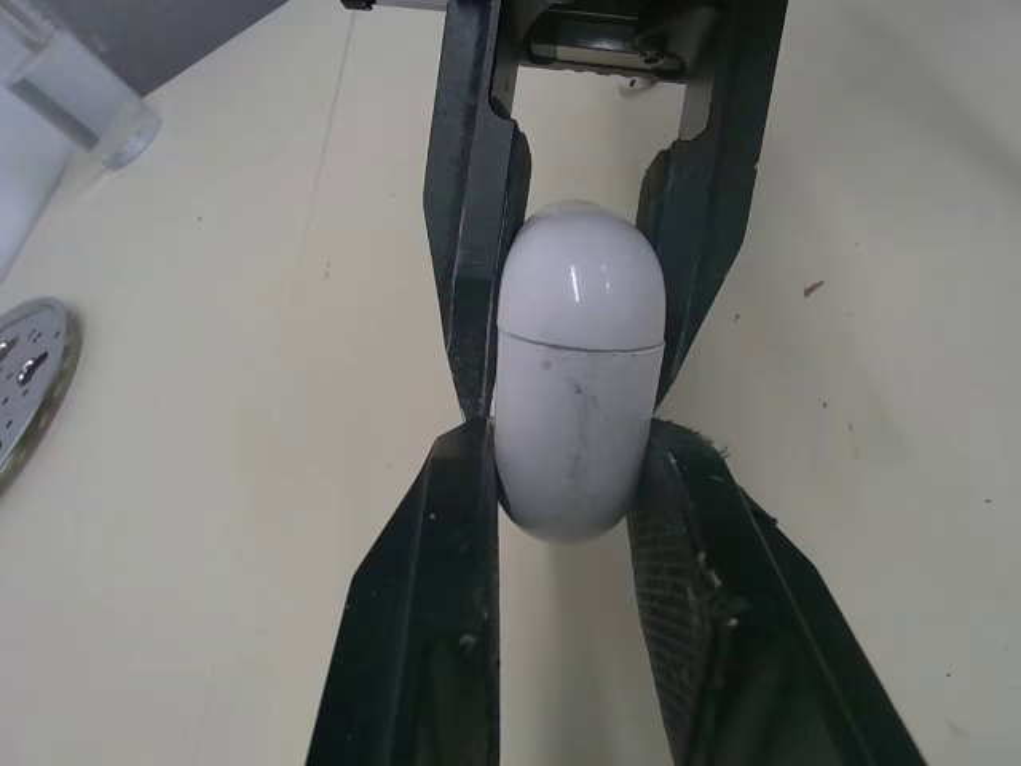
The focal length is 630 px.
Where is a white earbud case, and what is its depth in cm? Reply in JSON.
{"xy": [578, 385], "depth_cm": 7.5}
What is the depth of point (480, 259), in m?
0.095
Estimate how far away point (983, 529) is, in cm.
13.5
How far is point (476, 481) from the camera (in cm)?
7.1
